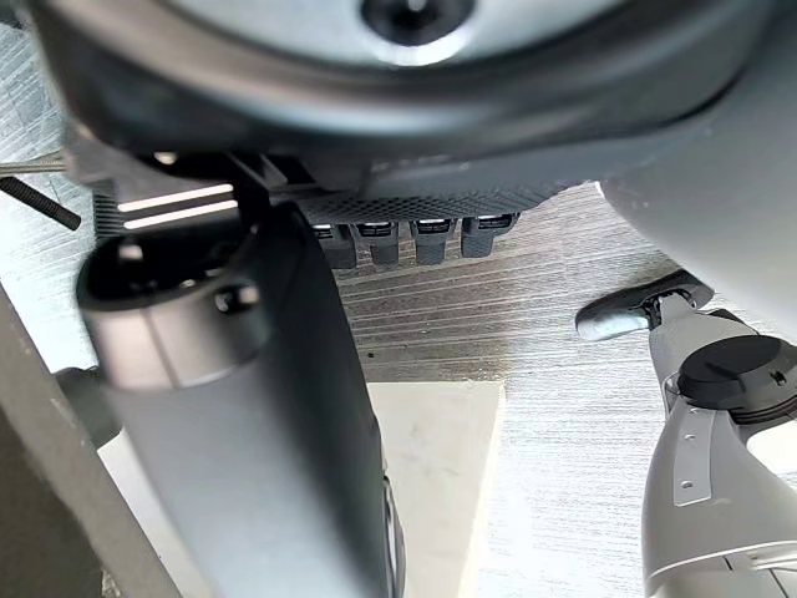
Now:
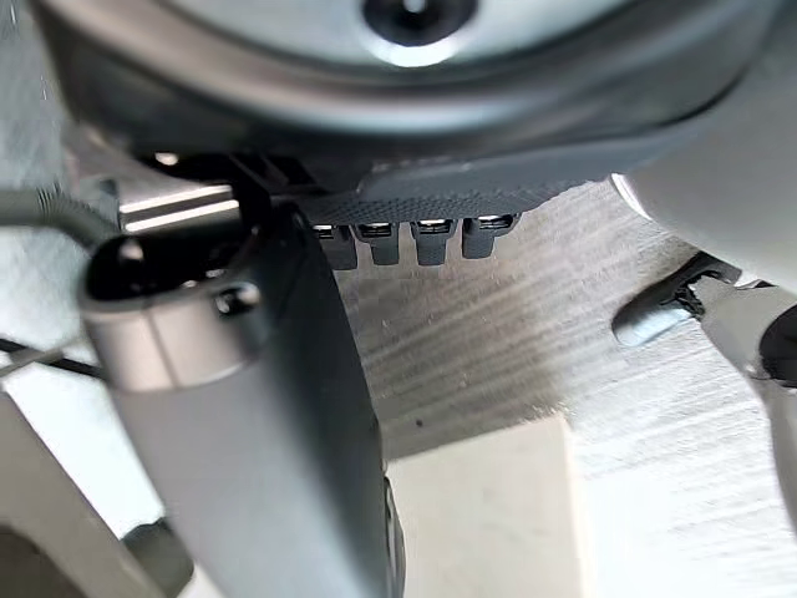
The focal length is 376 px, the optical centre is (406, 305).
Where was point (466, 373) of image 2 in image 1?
[430, 321]
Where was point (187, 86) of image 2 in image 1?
on the gripper
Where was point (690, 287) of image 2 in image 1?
[659, 299]
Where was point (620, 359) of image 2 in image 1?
[573, 348]
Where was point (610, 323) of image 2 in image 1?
[577, 313]
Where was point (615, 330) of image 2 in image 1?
[578, 322]
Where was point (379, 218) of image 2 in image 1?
on the gripper
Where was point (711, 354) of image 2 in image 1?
[653, 365]
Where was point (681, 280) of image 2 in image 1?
[655, 292]
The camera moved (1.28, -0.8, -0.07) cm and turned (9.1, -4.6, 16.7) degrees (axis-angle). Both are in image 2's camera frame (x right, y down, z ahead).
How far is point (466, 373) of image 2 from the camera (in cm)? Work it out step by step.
In image 1: (430, 321)
Lens distortion: small
With the camera's turn undone = (430, 321) rotated by (-9.1, 4.6, -16.7) degrees = (473, 369)
Shift in x = 473 - 466 = 7 px, too small to triangulate
Depth by eye: about 70.0 cm
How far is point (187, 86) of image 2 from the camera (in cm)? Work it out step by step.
In image 1: it moves with the camera, so can't triangulate
Depth by eye: about 4.0 cm
